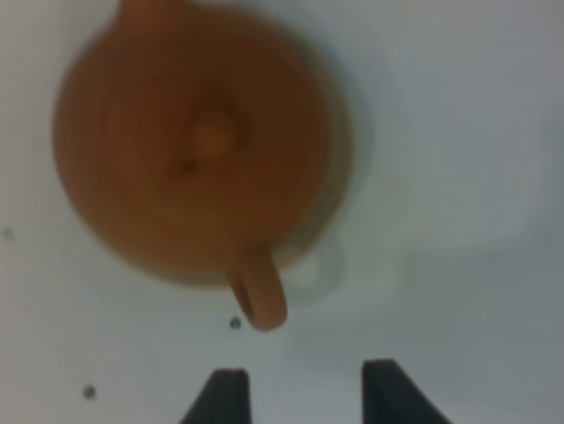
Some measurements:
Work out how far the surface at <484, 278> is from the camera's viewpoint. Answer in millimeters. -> 272 mm
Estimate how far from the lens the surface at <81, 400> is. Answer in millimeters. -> 242 mm
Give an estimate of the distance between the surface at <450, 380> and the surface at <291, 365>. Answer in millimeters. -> 66 mm
